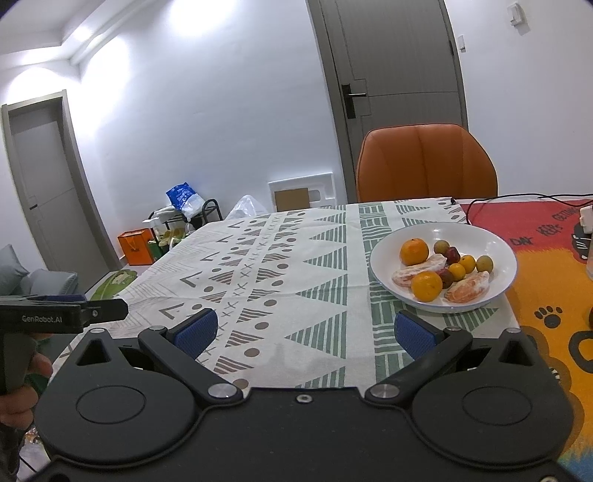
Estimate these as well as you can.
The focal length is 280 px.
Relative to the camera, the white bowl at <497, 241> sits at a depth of 13 inches.
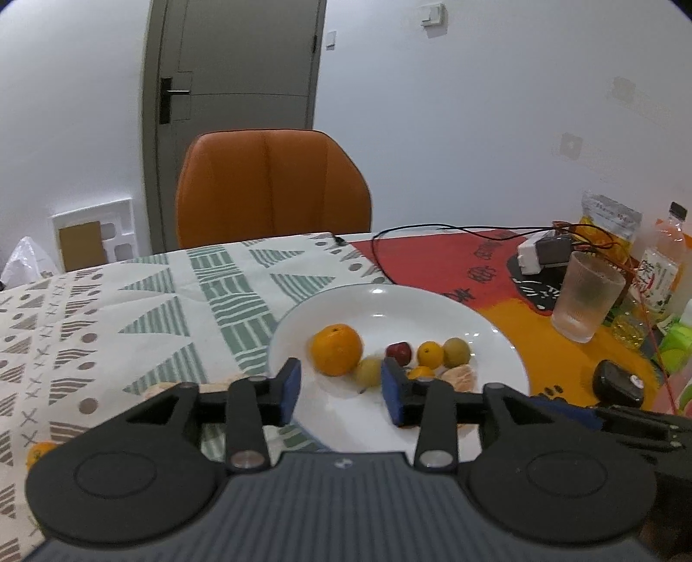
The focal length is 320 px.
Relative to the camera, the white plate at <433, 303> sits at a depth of 12 inches.
